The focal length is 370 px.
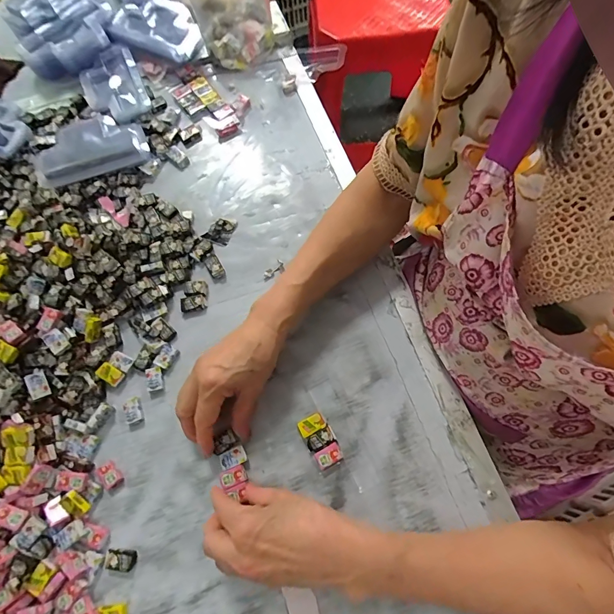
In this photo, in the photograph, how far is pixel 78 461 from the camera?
37.8cm

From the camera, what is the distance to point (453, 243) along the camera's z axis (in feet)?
0.994

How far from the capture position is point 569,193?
204 millimetres

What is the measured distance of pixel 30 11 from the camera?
542mm

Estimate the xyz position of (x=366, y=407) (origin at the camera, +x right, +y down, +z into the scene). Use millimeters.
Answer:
(63, 108, 388)

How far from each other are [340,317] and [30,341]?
1.124 feet

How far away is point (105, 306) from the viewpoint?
43.9 centimetres

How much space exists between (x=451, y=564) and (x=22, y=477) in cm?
39.0

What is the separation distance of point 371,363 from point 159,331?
0.797ft

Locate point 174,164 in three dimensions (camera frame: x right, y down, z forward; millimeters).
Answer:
(-176, -188, 498)

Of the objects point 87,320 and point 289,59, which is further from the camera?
point 289,59

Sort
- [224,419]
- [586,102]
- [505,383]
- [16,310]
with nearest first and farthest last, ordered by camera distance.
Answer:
1. [586,102]
2. [505,383]
3. [224,419]
4. [16,310]

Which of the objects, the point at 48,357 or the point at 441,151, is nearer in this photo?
the point at 441,151

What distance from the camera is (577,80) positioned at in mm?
185

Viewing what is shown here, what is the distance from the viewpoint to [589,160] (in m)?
0.187

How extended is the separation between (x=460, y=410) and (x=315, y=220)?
0.279m

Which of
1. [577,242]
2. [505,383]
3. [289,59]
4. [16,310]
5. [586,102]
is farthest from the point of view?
[289,59]

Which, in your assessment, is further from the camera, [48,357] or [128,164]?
[128,164]

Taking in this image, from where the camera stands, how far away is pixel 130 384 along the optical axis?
0.414m

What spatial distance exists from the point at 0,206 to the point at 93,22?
0.951 feet

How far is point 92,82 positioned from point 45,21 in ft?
0.389

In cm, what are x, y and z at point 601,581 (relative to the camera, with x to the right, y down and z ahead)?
(20.1, 18.8, 24.4)

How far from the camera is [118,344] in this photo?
0.428 m
